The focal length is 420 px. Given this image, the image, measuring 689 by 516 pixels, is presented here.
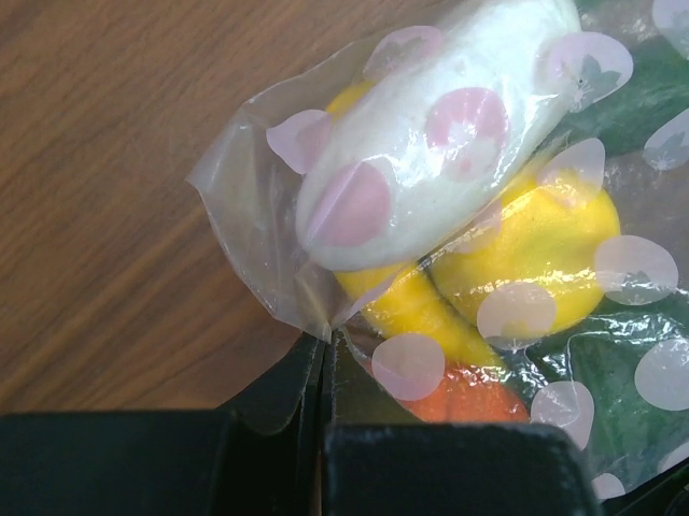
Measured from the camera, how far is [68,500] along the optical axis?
1.16 inches

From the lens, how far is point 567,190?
0.558 feet

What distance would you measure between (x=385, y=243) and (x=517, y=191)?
64 mm

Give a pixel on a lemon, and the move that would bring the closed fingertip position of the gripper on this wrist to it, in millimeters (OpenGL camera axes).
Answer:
(538, 247), offset (83, 30, -18)

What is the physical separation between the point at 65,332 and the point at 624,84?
28.3 cm

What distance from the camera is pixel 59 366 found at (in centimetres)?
20.6

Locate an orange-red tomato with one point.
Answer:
(465, 397)

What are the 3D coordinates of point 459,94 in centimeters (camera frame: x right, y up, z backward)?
(3.4, 5.4, -13.4)

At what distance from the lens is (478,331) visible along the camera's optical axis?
167 millimetres

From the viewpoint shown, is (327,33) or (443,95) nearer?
(443,95)

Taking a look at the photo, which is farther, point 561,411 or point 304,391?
point 561,411

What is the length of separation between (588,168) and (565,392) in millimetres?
95

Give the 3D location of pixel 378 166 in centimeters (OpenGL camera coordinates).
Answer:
(0.9, 3.0, -13.4)

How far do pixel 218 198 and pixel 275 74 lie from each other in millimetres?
60

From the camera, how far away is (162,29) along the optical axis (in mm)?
173

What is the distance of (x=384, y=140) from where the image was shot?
13.4cm

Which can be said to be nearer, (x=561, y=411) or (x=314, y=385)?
(x=314, y=385)

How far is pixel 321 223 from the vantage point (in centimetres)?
13.6

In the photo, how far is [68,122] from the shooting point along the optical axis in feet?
0.589
